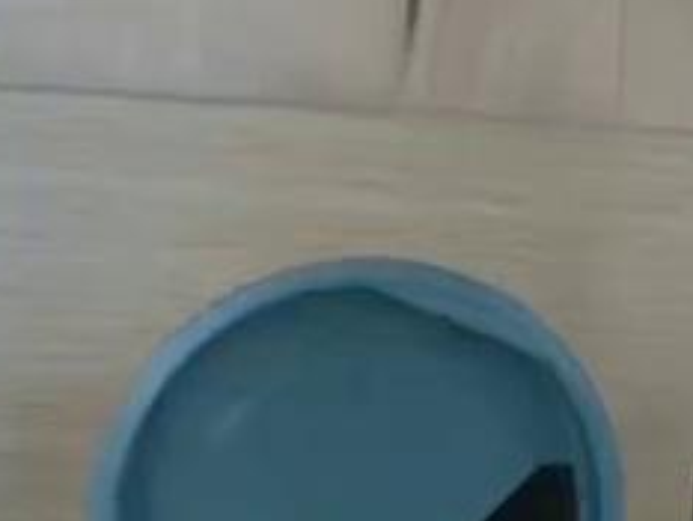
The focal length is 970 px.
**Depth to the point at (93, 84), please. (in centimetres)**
19.1

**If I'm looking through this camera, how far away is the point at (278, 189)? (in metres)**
0.150

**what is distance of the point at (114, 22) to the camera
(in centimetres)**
19.1

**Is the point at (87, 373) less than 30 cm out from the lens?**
Yes.

